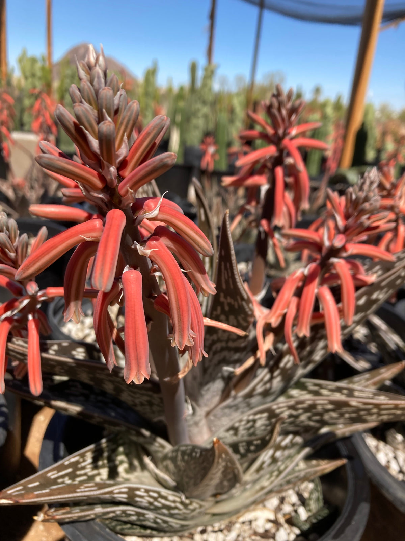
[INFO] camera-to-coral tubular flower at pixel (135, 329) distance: 5.7 inches
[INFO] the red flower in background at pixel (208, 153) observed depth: 36.5 inches
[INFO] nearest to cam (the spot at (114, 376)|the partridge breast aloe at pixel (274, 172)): The spot at (114, 376)
